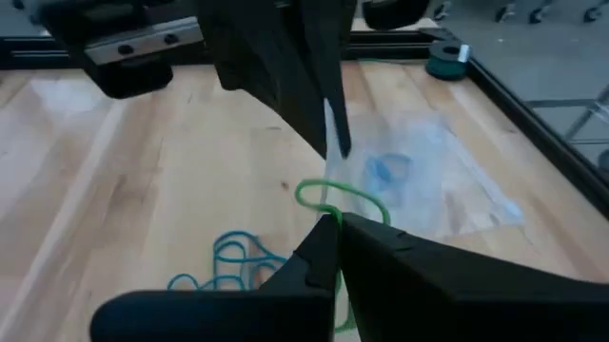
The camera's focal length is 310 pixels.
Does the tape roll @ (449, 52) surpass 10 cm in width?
No.

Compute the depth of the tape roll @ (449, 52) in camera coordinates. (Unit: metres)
0.491 m.

